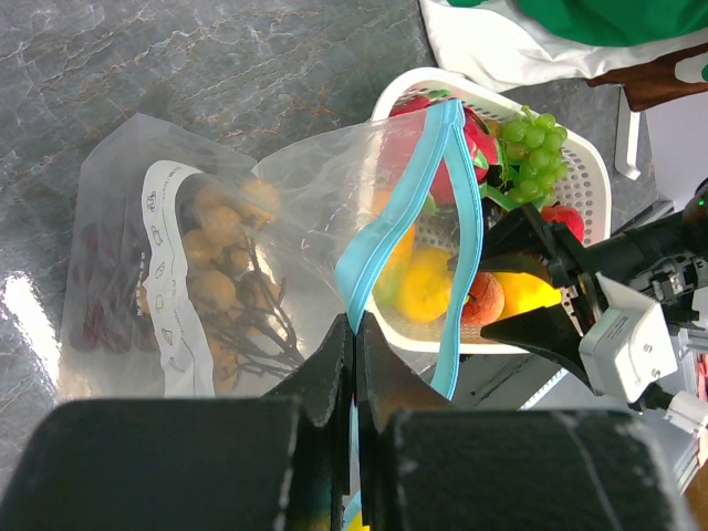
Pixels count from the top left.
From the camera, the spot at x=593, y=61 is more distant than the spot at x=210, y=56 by 14.3 centimeters.
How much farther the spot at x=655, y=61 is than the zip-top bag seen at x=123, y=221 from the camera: 18.4 centimeters.
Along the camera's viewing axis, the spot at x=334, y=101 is 41.0 centimeters out.
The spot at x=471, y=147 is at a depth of 36.4 centimeters.
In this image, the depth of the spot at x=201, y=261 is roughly 33.3 centimeters.
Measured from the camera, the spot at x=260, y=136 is 37.3 centimeters away.
